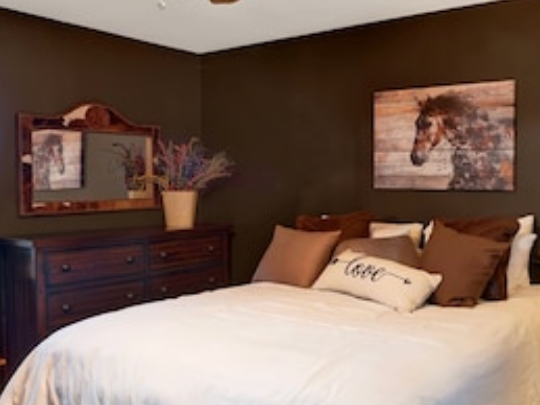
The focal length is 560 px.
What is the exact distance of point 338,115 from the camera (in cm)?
399

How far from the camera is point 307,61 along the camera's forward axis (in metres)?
4.17

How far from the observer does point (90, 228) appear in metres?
4.27

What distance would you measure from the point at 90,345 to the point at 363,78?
8.30 feet

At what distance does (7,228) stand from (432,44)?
2.94 meters

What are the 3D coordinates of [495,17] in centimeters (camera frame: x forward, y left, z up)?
(317, -137, 112)

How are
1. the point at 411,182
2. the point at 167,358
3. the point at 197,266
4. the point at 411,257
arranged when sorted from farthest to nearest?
the point at 197,266 > the point at 411,182 > the point at 411,257 > the point at 167,358

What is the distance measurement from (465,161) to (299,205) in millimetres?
1384

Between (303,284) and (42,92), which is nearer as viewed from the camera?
(303,284)

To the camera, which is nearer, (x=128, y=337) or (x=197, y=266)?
(x=128, y=337)

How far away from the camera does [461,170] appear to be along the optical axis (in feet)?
10.9

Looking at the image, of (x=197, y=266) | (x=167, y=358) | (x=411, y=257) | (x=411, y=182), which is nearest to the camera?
(x=167, y=358)

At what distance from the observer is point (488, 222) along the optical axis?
2.99m

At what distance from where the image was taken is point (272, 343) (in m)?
1.99

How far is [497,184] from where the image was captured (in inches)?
125

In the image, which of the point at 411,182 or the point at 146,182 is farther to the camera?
the point at 146,182

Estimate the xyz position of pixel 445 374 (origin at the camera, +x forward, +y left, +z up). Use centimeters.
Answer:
(168, -55, -53)

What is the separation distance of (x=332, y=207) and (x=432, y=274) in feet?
4.60

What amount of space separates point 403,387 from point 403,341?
43 cm

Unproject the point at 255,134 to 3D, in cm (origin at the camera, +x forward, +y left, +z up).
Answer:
(454, 7, 55)

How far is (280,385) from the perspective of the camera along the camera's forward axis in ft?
5.34

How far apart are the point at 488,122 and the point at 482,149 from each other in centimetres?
17

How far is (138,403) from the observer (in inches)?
74.1
